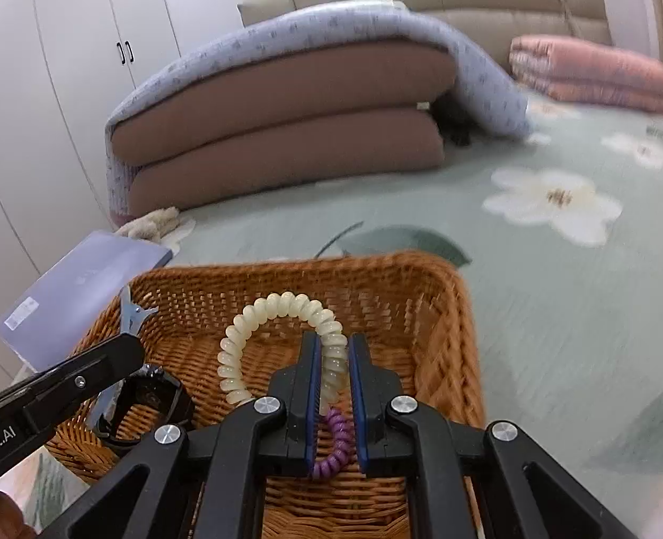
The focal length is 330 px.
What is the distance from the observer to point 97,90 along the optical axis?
98.8 centimetres

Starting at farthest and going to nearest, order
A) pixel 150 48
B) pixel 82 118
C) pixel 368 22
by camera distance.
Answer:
pixel 150 48
pixel 82 118
pixel 368 22

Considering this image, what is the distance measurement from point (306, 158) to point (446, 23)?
48.01 inches

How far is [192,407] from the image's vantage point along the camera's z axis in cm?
18.5

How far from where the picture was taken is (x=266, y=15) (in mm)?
1185

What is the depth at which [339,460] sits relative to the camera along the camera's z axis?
153 millimetres

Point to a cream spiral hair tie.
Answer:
(278, 325)

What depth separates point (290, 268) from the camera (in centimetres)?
23.0

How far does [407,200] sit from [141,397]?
0.367 m

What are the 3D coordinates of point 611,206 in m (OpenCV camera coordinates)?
(0.357, -0.076, 0.295)

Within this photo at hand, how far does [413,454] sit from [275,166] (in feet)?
1.611

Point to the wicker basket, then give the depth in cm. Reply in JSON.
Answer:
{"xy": [448, 330], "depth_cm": 16.4}

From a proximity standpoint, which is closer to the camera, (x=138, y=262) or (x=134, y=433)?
(x=134, y=433)

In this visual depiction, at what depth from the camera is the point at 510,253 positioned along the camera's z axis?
0.922 feet

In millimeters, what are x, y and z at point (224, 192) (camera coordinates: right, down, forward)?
(-187, -132, 536)

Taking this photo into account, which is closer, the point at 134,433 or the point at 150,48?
the point at 134,433

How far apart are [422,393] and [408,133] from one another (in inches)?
15.73

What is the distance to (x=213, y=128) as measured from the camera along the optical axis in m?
0.477

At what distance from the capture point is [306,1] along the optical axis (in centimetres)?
112.4

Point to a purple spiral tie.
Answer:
(334,452)
